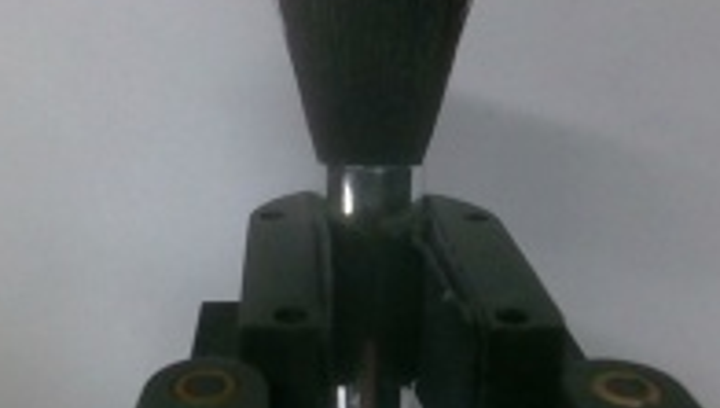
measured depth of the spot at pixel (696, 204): 13.9 centimetres
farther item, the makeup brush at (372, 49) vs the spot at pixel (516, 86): The spot at pixel (516, 86)
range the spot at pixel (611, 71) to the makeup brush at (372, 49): 7.6 centimetres
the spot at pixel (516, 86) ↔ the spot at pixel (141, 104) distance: 7.1 centimetres
